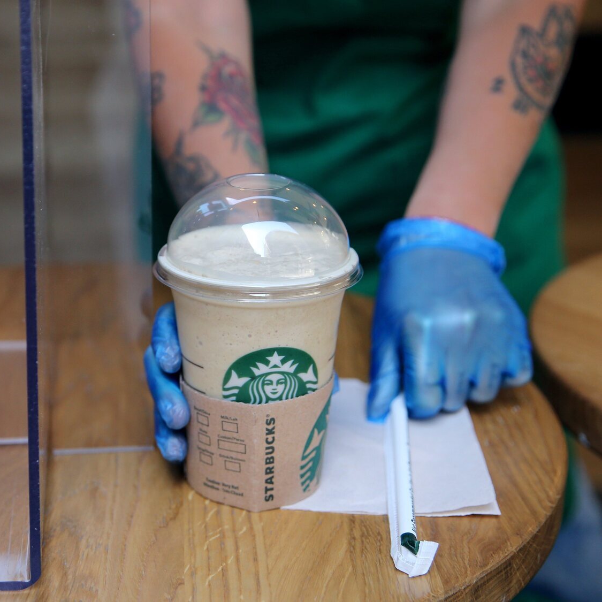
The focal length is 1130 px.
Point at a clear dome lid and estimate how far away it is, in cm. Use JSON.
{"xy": [258, 242], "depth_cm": 52.4}
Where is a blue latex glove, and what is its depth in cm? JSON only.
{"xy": [443, 320], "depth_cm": 63.1}
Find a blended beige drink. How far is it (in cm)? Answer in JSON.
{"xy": [258, 288], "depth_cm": 50.3}
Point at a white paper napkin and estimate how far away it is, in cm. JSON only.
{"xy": [430, 459], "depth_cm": 58.7}
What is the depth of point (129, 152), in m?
0.621
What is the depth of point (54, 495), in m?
0.568
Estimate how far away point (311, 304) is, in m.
0.519
